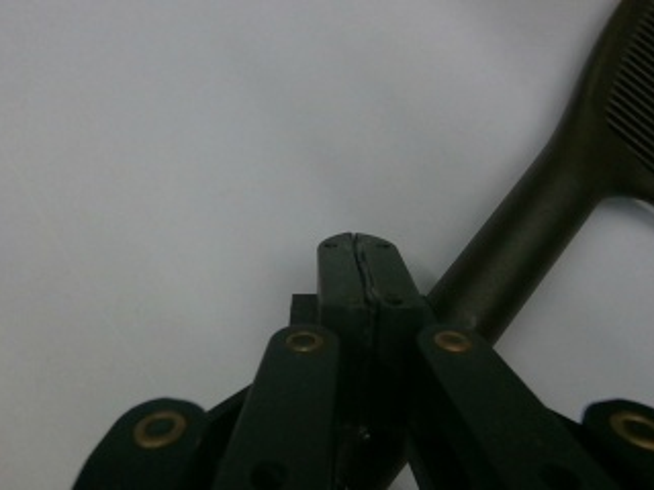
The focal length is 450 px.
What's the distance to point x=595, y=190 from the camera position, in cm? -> ~12 cm
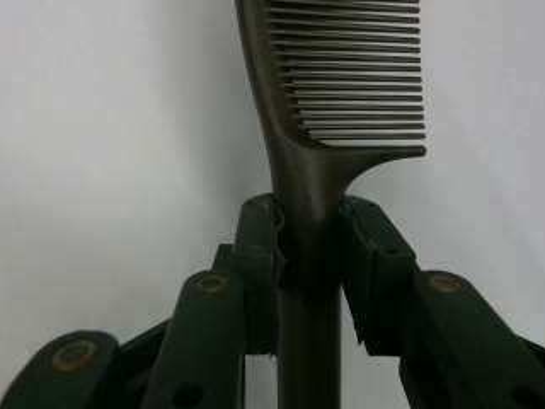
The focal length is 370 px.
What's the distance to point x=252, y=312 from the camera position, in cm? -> ~7 cm
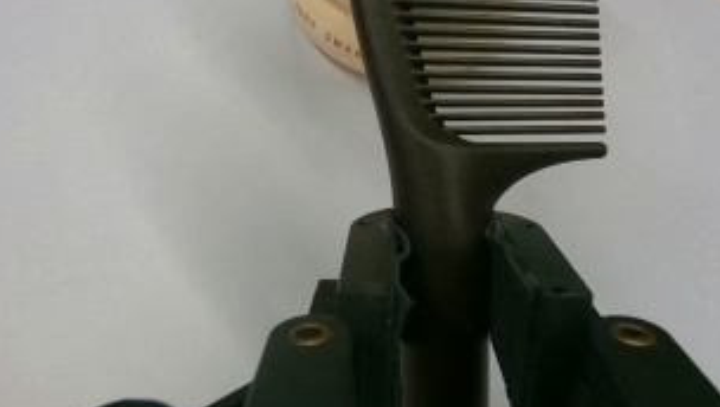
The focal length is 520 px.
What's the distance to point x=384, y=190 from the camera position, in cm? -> ~20 cm
